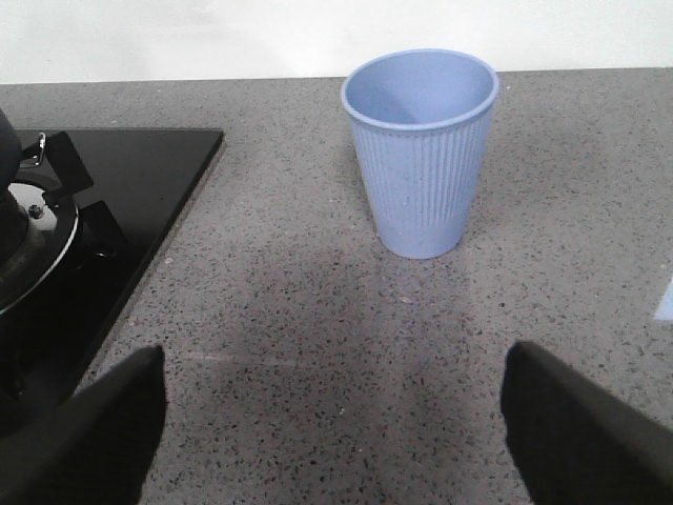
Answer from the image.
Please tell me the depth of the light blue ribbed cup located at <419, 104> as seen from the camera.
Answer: From the lens, the light blue ribbed cup located at <419, 104> is about 12.4 inches away.
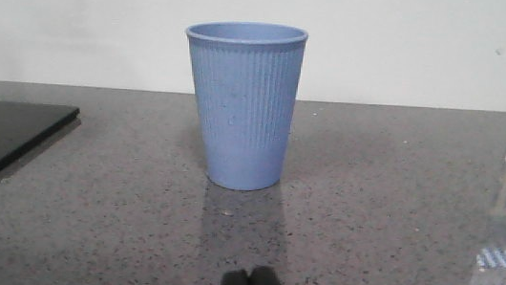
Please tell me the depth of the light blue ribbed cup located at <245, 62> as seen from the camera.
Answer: From the lens, the light blue ribbed cup located at <245, 62> is about 11.2 inches away.
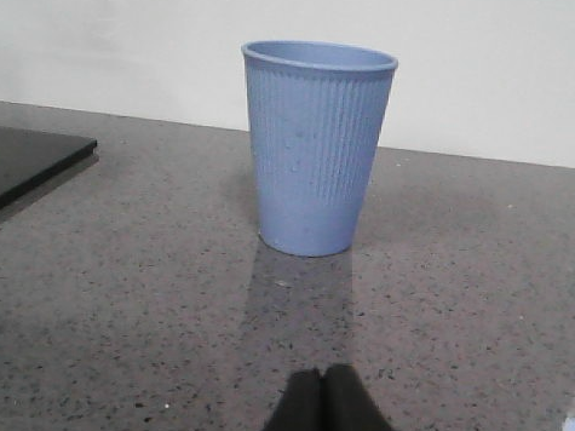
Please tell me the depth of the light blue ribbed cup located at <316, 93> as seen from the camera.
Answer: From the lens, the light blue ribbed cup located at <316, 93> is about 11.1 inches away.
